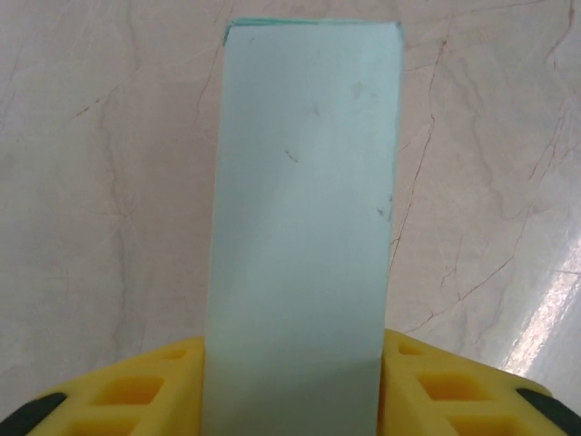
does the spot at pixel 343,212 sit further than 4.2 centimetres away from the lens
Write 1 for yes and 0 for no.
1
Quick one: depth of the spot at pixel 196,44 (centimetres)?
About 19.5 centimetres
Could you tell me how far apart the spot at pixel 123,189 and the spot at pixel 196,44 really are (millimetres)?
About 91 millimetres
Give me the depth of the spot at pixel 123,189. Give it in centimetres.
About 20.4 centimetres
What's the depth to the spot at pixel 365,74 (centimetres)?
About 7.5 centimetres
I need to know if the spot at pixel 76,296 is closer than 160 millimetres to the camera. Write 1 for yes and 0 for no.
0
